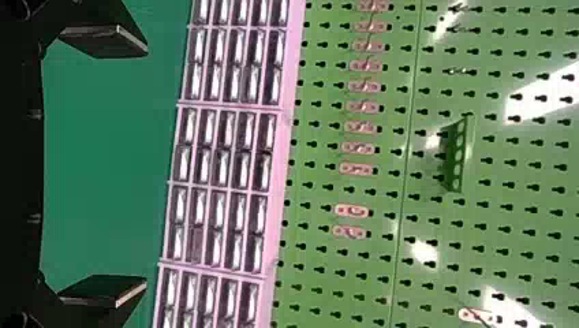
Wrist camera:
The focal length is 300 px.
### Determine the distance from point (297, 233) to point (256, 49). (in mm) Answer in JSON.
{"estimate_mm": 424}

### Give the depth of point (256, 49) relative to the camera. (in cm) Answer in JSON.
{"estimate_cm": 59.0}

